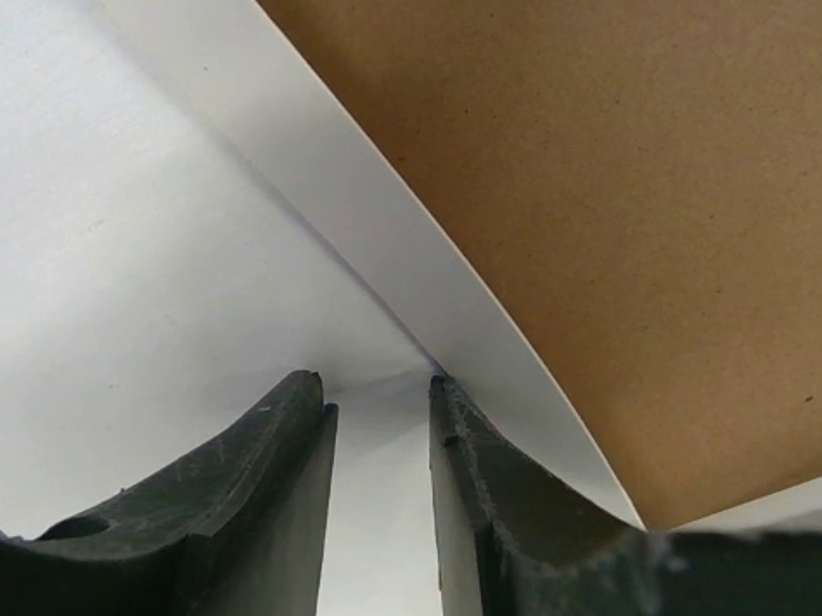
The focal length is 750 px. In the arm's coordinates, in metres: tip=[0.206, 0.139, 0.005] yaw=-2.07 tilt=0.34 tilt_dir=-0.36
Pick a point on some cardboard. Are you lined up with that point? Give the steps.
Cardboard: pixel (743, 104)
Going straight down, the gripper lands at: (376, 384)
Gap right in the picture ~ 0.059 m
Gap up in the picture ~ 0.058 m
Picture right, in the arm's axes = (cos(yaw), sin(yaw)) = (cos(-2.07), sin(-2.07)) = (-0.479, -0.878)
Picture up, in the arm's axes = (-sin(yaw), cos(yaw)) = (0.878, -0.479)
Move = gap right * picture right + gap up * picture up = 0.059 * (-0.479, -0.878) + 0.058 * (0.878, -0.479) = (0.023, -0.080) m
New position = tip + move = (0.206, 0.139) + (0.023, -0.080) = (0.229, 0.059) m
Distance to move = sqrt(0.023**2 + (-0.080)**2) = 0.083 m
Lined up (within 0.02 m)? 0.083 >= 0.02, so no
